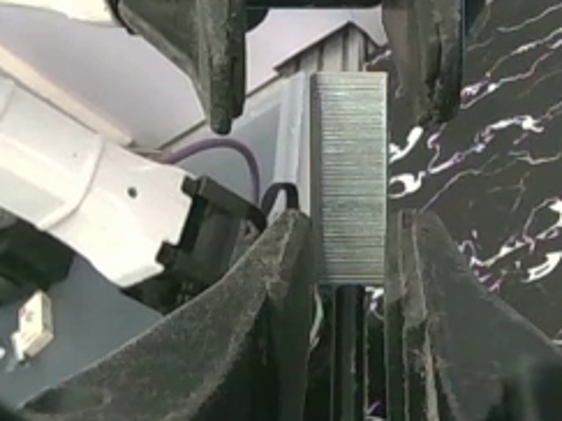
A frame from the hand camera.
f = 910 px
approx. length of the grey ribbed staple strip (centimeters): 3
